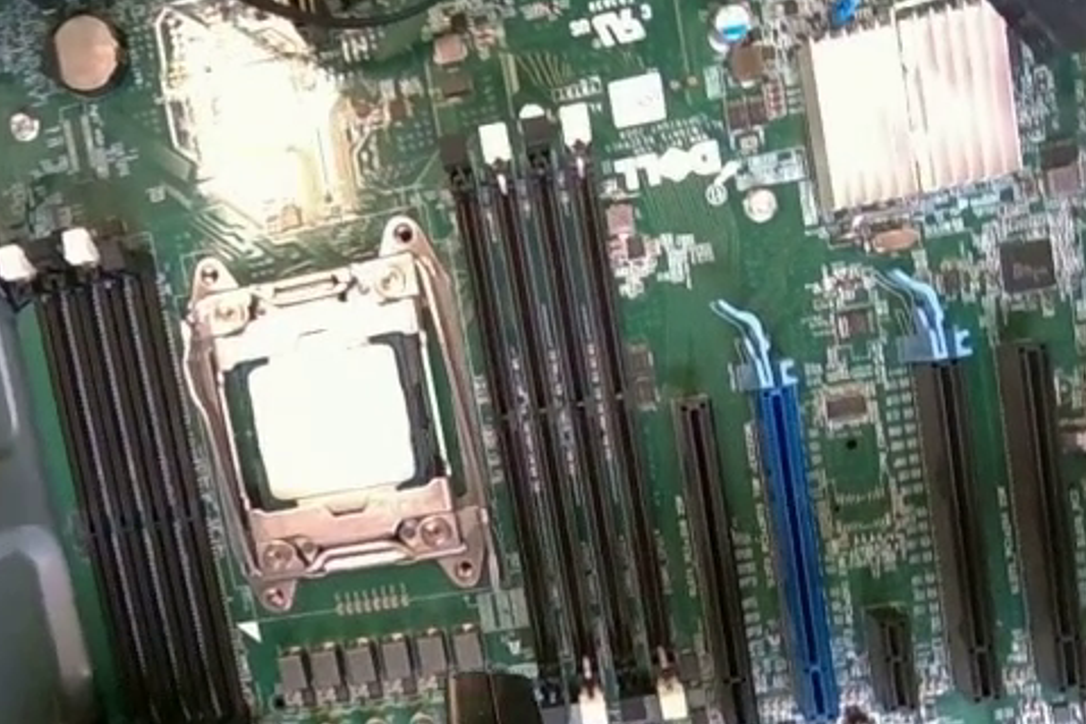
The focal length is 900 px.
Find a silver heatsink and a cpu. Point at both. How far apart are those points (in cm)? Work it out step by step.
Silver heatsink: at (908, 98), depth ≈ 21.4 cm
Cpu: at (334, 418), depth ≈ 24.6 cm
Gap across the image ≈ 16.1 cm
Depth gap = 24.6 - 21.4 = 3.2 cm
Straight-line distance = √(gap across the image² + depth gap²) = √(16.1² + 3.2²) = 16.4 cm
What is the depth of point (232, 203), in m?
0.251
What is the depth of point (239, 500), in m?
0.256
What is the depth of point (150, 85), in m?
0.250
